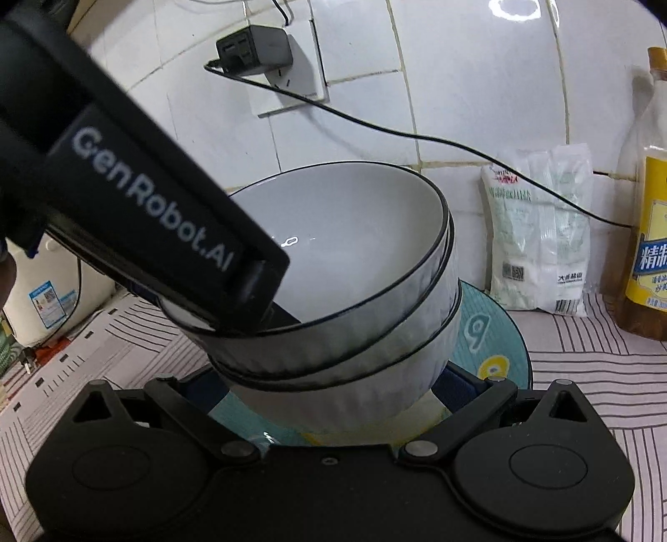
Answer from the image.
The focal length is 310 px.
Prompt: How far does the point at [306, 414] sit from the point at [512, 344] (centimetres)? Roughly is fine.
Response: Roughly 14 centimetres

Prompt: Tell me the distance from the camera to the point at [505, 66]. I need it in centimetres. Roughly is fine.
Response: Roughly 19 centimetres

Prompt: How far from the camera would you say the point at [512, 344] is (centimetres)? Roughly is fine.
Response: Roughly 16 centimetres

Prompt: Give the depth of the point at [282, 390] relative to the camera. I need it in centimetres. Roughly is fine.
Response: Roughly 8 centimetres

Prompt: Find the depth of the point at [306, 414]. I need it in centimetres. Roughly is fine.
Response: Roughly 9 centimetres

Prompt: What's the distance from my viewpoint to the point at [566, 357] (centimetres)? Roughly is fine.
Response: Roughly 19 centimetres

